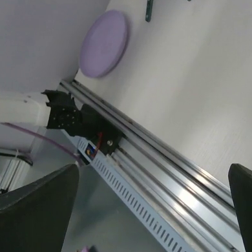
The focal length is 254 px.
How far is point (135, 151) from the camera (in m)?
0.555
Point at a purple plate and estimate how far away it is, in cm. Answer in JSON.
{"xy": [105, 44], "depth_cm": 72.0}
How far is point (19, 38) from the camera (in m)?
0.731
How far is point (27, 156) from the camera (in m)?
0.872
